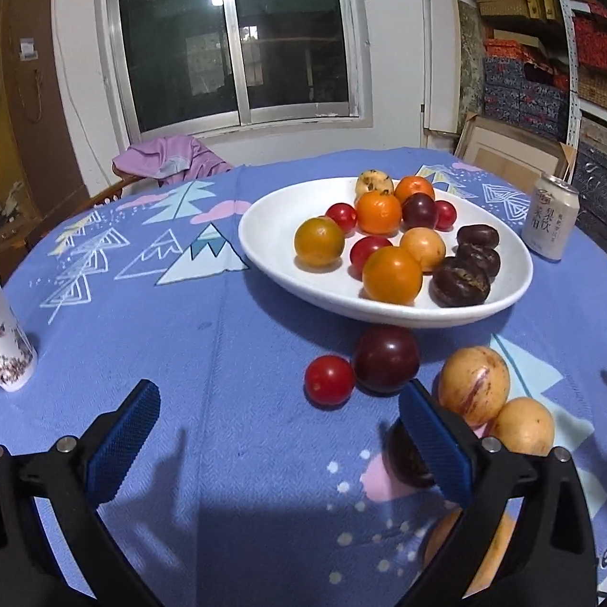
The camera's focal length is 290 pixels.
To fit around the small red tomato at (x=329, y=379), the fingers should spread 27mm.
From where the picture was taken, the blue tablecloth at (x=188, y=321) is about 216mm away.
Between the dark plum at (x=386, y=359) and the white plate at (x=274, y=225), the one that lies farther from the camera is the white plate.
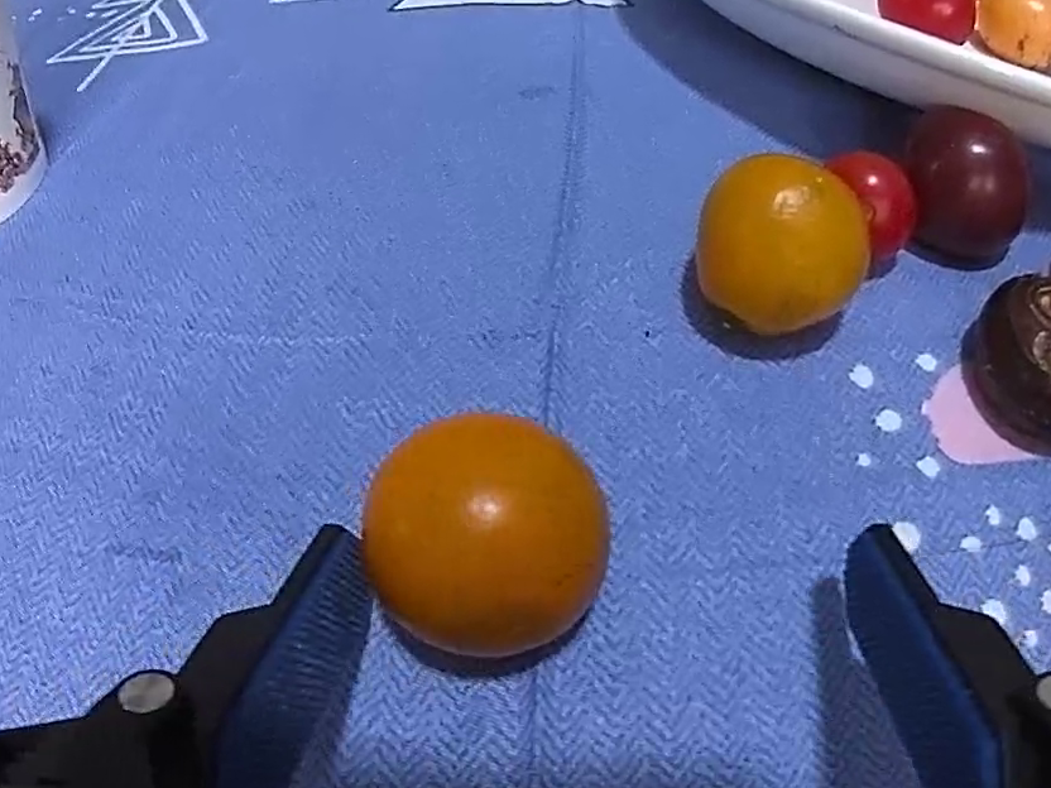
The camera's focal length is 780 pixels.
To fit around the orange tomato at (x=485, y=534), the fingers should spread 37mm.
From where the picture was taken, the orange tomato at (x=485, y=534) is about 101mm away.
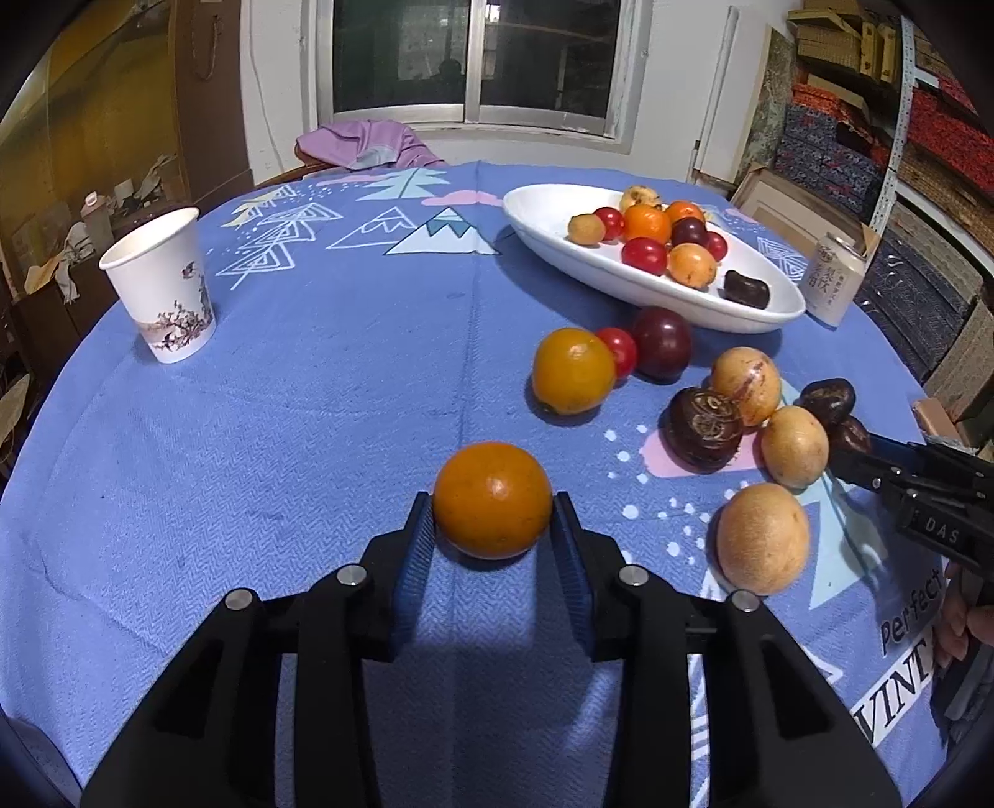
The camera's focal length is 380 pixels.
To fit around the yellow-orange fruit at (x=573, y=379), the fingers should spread 36mm.
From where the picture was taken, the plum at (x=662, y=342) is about 181mm away.
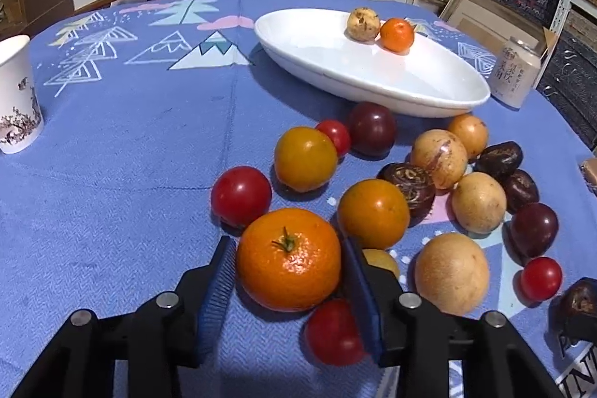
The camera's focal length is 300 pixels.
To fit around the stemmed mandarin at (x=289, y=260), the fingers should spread 42mm.
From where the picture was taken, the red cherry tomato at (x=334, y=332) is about 100mm away.
